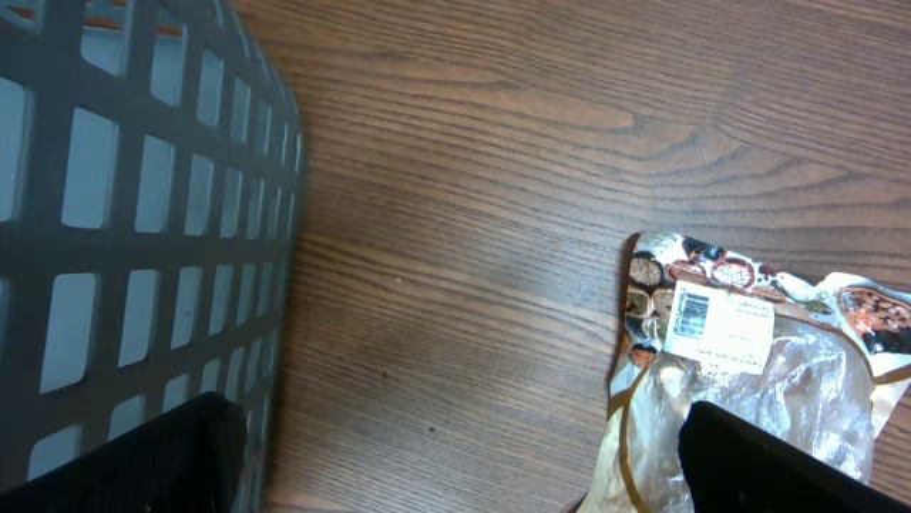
Q: Compared with the jaws, is the grey basket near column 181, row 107 on the left or the right?
A: Left.
Q: In the left-right direction, how far is the snack bag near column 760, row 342 from the fingers? (in cm) No need to be exact.
A: Right 16 centimetres.
Q: What's the range from the camera to the grey basket? (in cm) No need to be exact.
A: 14 centimetres.
